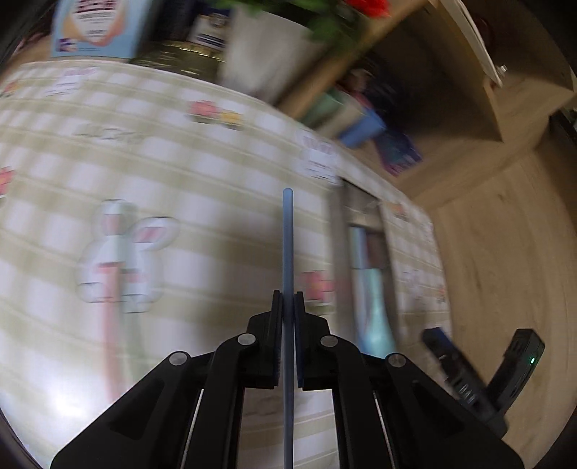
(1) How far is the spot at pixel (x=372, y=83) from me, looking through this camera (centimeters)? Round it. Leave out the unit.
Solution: 49
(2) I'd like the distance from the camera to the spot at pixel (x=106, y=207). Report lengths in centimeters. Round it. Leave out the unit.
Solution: 15
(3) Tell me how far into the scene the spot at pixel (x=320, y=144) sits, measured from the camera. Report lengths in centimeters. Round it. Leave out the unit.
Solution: 36
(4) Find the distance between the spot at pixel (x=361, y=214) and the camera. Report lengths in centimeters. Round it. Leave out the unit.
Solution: 36
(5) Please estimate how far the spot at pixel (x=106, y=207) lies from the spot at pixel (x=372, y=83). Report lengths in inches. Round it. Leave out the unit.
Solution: 27
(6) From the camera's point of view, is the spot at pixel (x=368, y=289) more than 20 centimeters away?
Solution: yes
